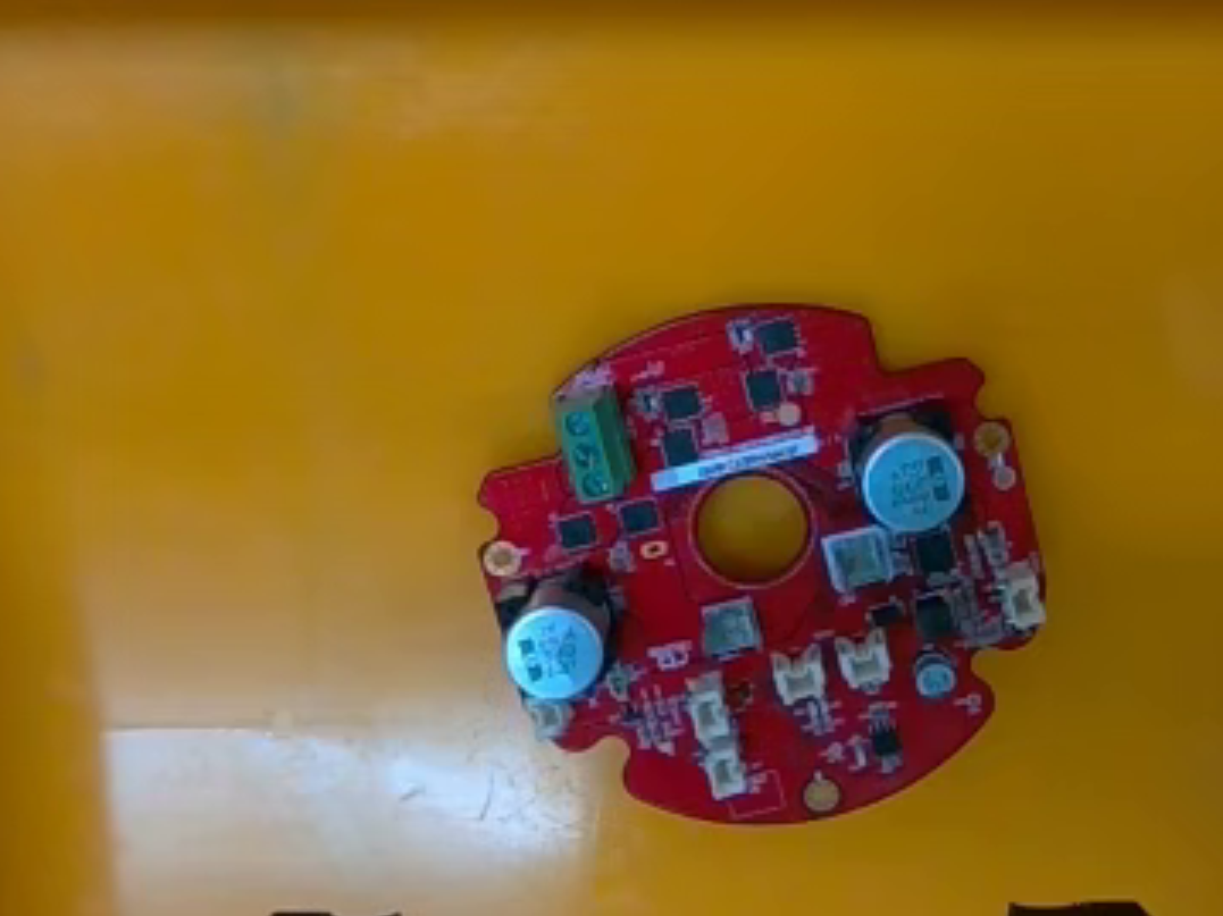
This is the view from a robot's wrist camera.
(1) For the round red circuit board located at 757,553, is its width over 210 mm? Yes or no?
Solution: no
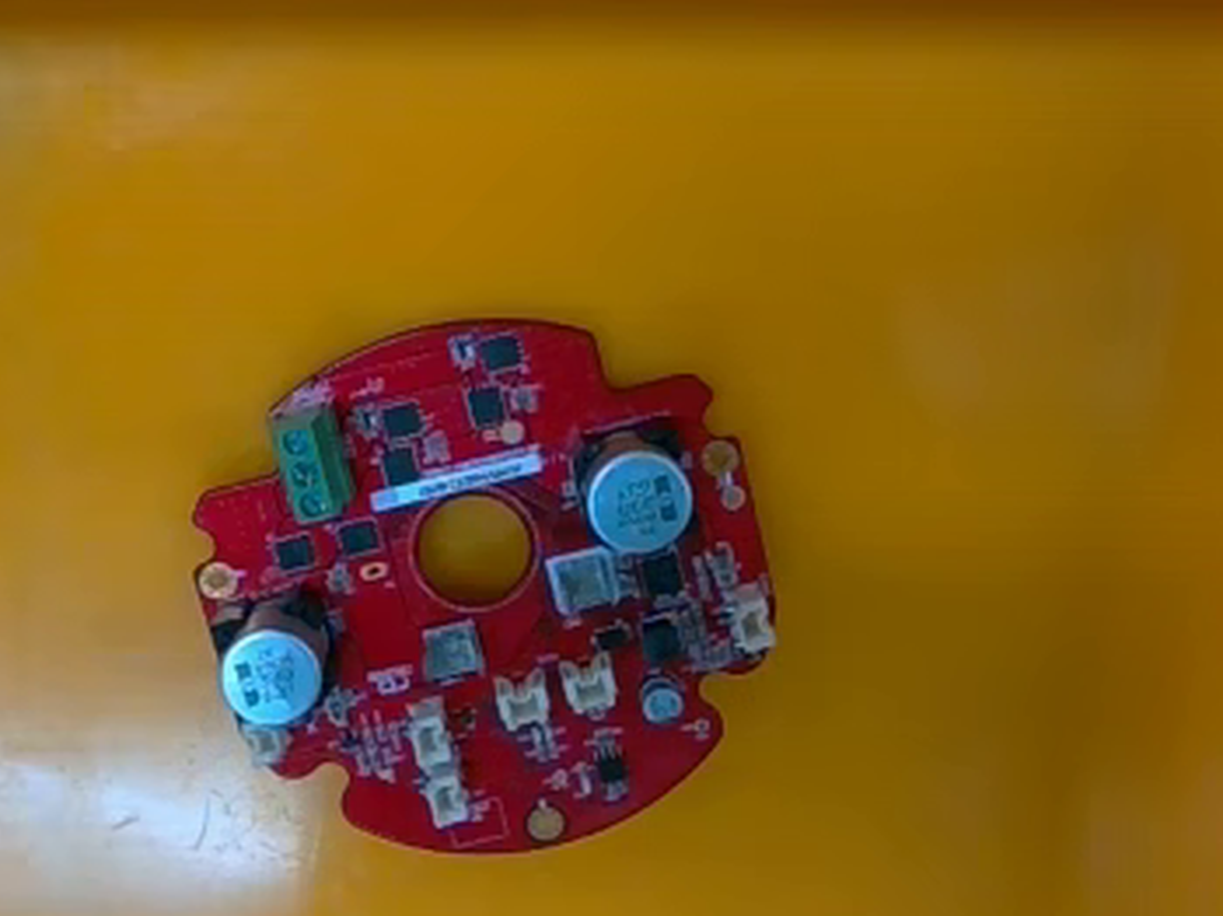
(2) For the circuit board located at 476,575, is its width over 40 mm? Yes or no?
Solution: yes
